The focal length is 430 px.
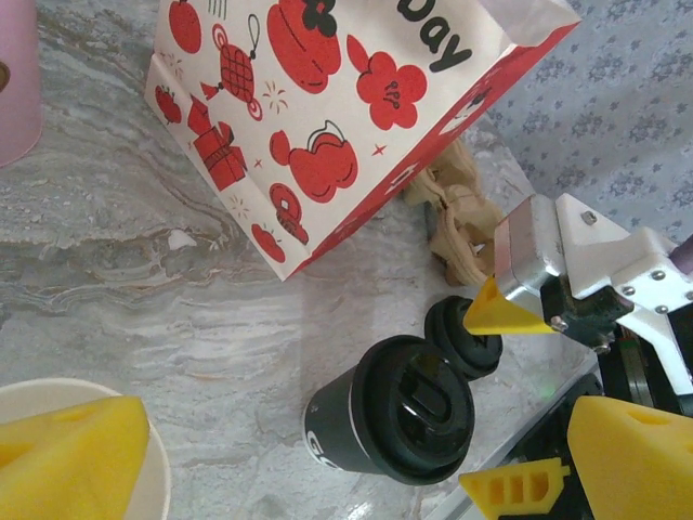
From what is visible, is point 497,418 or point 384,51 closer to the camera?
point 384,51

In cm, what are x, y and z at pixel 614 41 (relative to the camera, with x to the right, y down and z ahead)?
(40.2, -33.5, 64.2)

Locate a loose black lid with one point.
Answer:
(465, 339)

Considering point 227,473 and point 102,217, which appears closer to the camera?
point 227,473

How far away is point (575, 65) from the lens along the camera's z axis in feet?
2.256

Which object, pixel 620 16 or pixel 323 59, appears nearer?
pixel 323 59

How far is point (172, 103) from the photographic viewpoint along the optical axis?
1.174ft

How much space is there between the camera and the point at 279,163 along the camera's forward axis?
30.3 cm

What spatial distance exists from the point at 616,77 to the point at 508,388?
519mm

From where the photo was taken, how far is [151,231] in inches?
13.21

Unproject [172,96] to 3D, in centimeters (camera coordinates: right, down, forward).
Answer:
(-15.0, -13.7, 35.3)

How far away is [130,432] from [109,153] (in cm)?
32.4

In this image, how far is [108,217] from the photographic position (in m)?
0.323

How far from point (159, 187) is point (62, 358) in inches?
5.98

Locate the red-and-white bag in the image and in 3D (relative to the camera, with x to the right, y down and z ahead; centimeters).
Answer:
[326,120], at (-1.5, -8.4, 25.5)

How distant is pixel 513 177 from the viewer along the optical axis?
68.6cm

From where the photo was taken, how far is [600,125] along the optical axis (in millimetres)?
682

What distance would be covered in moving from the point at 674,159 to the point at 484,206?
353 mm

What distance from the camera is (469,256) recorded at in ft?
1.451
